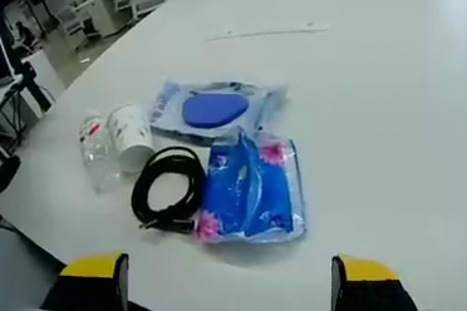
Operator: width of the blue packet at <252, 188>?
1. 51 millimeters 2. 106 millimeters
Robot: 2
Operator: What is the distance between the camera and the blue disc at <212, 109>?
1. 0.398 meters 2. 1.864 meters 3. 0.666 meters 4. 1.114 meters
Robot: 1
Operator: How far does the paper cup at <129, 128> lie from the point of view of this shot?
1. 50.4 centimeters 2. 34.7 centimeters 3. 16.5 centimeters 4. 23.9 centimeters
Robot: 2
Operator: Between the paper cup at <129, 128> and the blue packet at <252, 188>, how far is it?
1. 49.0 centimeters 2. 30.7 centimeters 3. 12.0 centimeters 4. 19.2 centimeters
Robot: 4
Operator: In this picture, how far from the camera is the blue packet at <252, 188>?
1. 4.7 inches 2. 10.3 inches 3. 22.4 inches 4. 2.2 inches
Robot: 2
